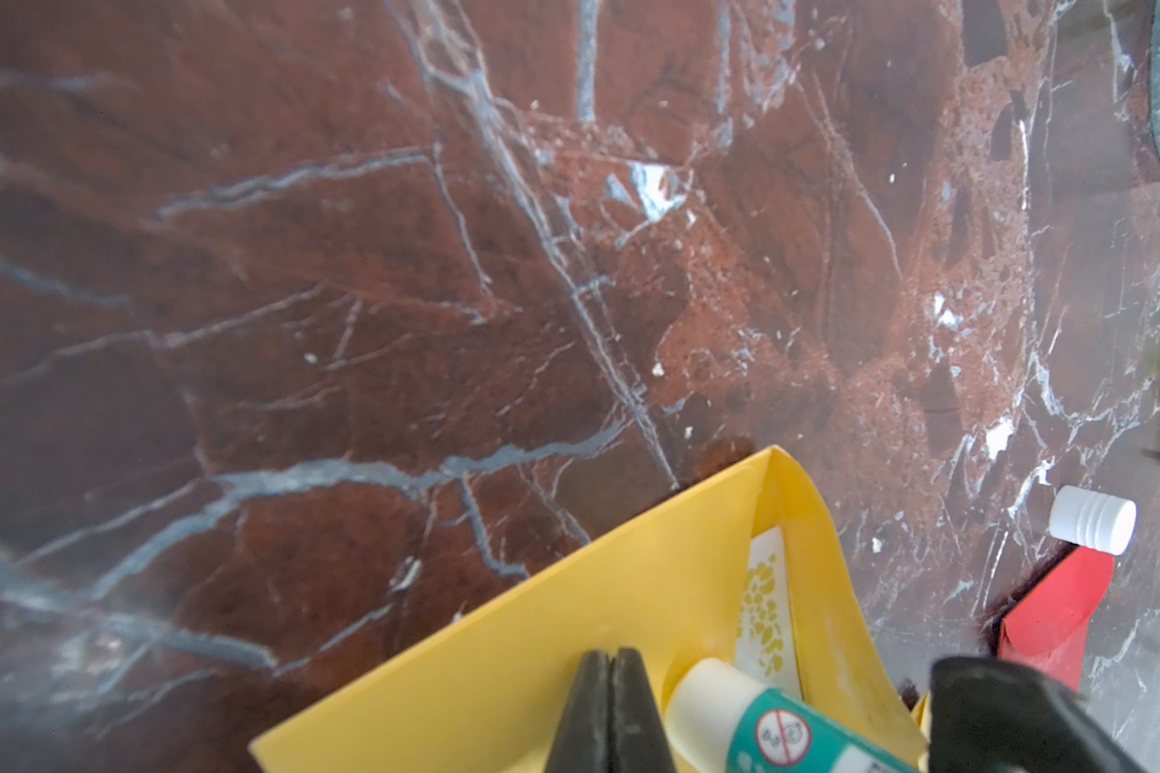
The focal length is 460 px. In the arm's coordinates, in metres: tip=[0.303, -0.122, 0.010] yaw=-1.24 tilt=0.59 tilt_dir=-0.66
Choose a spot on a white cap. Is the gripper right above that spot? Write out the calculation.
White cap: at (1092, 519)
Where the gripper would land: (599, 659)
Error right in the picture ~ 0.237 m
Error up in the picture ~ -0.012 m (measured in the arm's xy plane; from this camera angle, the point appears above the landing spot)
Picture right, in the arm's axes = (cos(yaw), sin(yaw)) = (cos(-1.24), sin(-1.24)) = (0.325, -0.946)
Picture up, in the arm's axes = (-sin(yaw), cos(yaw)) = (0.946, 0.325)
Move = error right * picture right + error up * picture up = 0.237 * (0.325, -0.946) + (-0.012) * (0.946, 0.325) = (0.066, -0.228) m
New position = tip + move = (0.303, -0.122) + (0.066, -0.228) = (0.369, -0.350) m
Length of the move = sqrt(0.066**2 + (-0.228)**2) = 0.237 m
Lined up (within 0.02 m)? 0.237 >= 0.02, so no
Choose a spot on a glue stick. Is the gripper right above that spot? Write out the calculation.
Glue stick: at (773, 738)
Where the gripper would land: (599, 659)
Error right in the picture ~ 0.021 m
Error up in the picture ~ -0.004 m
Picture right, in the arm's axes = (cos(yaw), sin(yaw)) = (cos(-1.24), sin(-1.24)) = (0.325, -0.946)
Picture up, in the arm's axes = (-sin(yaw), cos(yaw)) = (0.946, 0.325)
Move = error right * picture right + error up * picture up = 0.021 * (0.325, -0.946) + (-0.004) * (0.946, 0.325) = (0.003, -0.021) m
New position = tip + move = (0.303, -0.122) + (0.003, -0.021) = (0.306, -0.143) m
Length of the move = sqrt(0.003**2 + (-0.021)**2) = 0.021 m
Lined up (within 0.02 m)? 0.021 >= 0.02, so no
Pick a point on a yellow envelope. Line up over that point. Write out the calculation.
Yellow envelope: at (525, 645)
Where the gripper would land: (599, 659)
Error right in the picture ~ -0.016 m
Error up in the picture ~ 0.010 m
Picture right, in the arm's axes = (cos(yaw), sin(yaw)) = (cos(-1.24), sin(-1.24)) = (0.325, -0.946)
Picture up, in the arm's axes = (-sin(yaw), cos(yaw)) = (0.946, 0.325)
Move = error right * picture right + error up * picture up = -0.016 * (0.325, -0.946) + 0.010 * (0.946, 0.325) = (0.004, 0.018) m
New position = tip + move = (0.303, -0.122) + (0.004, 0.018) = (0.307, -0.104) m
Length of the move = sqrt(0.004**2 + 0.018**2) = 0.018 m
Lined up already (within 0.02 m)? 0.018 < 0.02, so yes
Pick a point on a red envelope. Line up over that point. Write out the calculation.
Red envelope: at (1046, 615)
Where the gripper would land: (599, 659)
Error right in the picture ~ 0.230 m
Error up in the picture ~ -0.057 m (measured in the arm's xy plane; from this camera angle, the point appears above the landing spot)
Picture right, in the arm's axes = (cos(yaw), sin(yaw)) = (cos(-1.24), sin(-1.24)) = (0.325, -0.946)
Picture up, in the arm's axes = (-sin(yaw), cos(yaw)) = (0.946, 0.325)
Move = error right * picture right + error up * picture up = 0.230 * (0.325, -0.946) + (-0.057) * (0.946, 0.325) = (0.021, -0.236) m
New position = tip + move = (0.303, -0.122) + (0.021, -0.236) = (0.324, -0.358) m
Length of the move = sqrt(0.021**2 + (-0.236)**2) = 0.237 m
Lined up already (within 0.02 m)? 0.237 >= 0.02, so no
